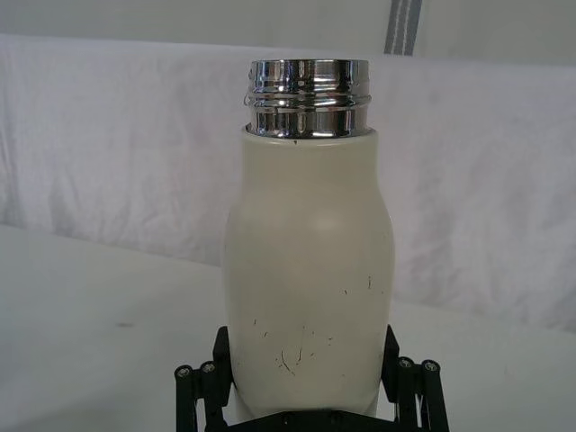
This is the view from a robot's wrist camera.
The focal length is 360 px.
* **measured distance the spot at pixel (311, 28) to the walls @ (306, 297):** 68.2 cm
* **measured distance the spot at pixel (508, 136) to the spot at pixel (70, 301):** 57.0 cm
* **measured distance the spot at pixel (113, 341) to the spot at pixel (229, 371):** 26.1 cm
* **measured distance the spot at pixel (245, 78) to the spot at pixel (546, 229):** 45.3 cm
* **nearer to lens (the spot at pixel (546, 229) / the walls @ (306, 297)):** the walls @ (306, 297)
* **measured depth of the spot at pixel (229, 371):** 15.4 cm
